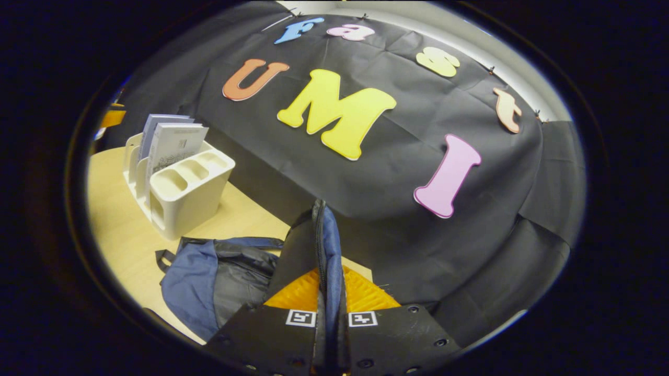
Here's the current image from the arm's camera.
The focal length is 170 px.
Say how much deeper point (327,155) sits than point (206,298).
=> About 34.3 centimetres
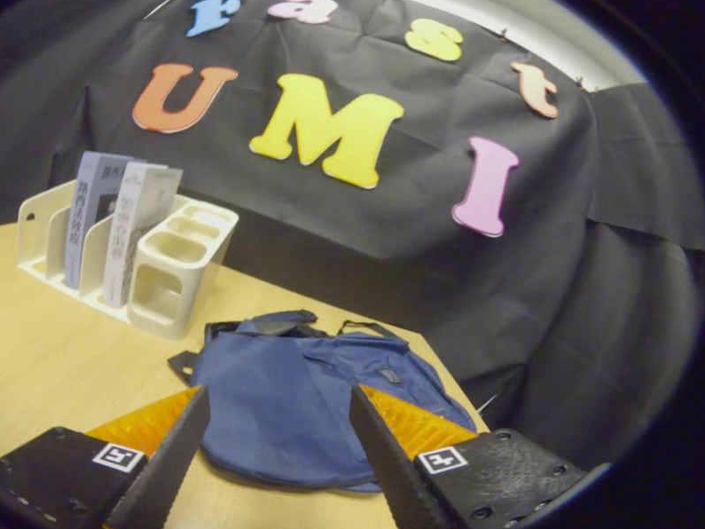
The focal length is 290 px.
Say how much deeper point (307,256) sits than point (161,381).
=> About 48.2 centimetres
